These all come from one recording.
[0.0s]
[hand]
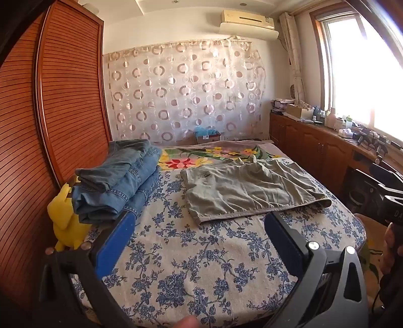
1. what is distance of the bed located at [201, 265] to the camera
approx. 0.2 meters
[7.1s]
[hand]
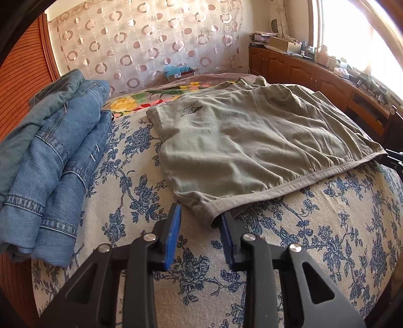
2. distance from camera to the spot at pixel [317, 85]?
approx. 0.9 meters
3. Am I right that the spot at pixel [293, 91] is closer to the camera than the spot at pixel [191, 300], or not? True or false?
false
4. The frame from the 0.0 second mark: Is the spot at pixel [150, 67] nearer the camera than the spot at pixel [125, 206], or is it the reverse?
the spot at pixel [125, 206]
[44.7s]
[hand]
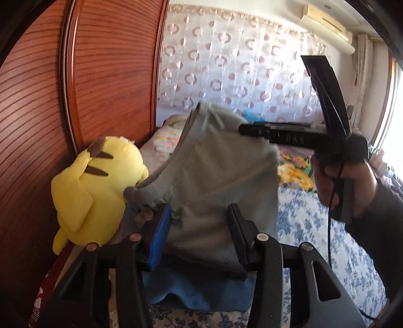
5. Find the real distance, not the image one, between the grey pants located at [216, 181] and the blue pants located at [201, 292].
approx. 0.1 meters
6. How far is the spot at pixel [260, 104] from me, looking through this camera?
approx. 1.7 meters
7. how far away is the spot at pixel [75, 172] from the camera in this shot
approx. 0.3 meters
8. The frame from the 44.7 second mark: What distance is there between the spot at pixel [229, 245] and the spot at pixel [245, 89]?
approx. 1.9 meters
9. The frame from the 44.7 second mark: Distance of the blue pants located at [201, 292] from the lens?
approx. 0.1 meters
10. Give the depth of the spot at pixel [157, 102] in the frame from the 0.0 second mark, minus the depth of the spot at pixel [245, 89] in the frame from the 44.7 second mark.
0.3 meters
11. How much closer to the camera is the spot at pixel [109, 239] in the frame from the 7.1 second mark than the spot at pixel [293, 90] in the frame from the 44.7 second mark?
1.4 meters
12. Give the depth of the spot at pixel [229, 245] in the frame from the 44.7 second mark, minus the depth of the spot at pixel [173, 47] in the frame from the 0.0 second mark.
-1.5 meters
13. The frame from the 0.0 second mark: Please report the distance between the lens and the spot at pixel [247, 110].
approx. 2.1 meters
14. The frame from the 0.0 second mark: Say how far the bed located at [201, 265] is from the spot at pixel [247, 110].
approx. 2.2 meters
